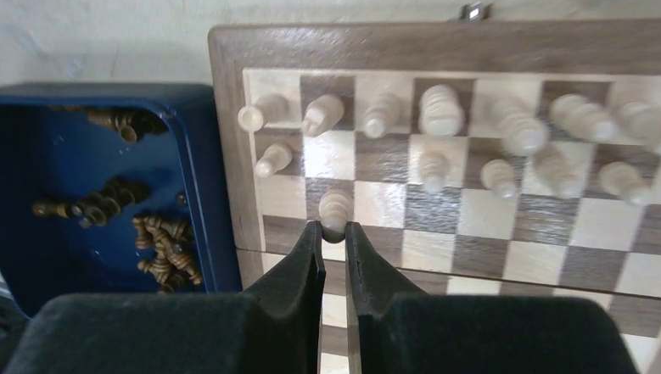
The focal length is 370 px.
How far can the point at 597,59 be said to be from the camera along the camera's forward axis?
0.17 m

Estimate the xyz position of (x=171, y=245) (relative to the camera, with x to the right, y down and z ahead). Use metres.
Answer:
(-0.126, 0.046, 0.293)

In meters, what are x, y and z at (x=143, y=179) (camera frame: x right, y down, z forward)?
(-0.144, -0.006, 0.287)

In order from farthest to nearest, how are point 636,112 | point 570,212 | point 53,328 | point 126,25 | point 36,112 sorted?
point 36,112 → point 126,25 → point 570,212 → point 636,112 → point 53,328

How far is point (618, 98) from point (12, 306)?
0.55 m

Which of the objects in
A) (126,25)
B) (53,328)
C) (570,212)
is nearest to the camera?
(53,328)

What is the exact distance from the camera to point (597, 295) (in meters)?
0.21

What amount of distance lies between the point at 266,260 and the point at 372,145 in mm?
113

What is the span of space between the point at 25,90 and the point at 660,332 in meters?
0.41

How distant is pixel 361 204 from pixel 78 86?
0.659ft

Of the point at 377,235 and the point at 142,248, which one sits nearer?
the point at 377,235

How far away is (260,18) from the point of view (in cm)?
21.9

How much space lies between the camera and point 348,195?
22.3 centimetres

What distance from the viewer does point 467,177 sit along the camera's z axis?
201mm

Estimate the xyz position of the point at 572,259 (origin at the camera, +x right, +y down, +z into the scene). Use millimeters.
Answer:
(138, 42, 205)

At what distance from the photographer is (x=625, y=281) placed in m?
0.20

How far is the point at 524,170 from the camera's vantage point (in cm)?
19.2

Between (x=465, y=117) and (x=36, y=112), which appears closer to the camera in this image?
(x=465, y=117)

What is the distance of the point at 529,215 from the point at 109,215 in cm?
26.9

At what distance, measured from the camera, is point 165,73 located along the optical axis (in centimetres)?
24.8

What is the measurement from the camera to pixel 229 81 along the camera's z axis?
0.21 metres

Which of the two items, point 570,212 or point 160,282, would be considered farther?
point 160,282

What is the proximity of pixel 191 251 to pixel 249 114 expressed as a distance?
163 mm
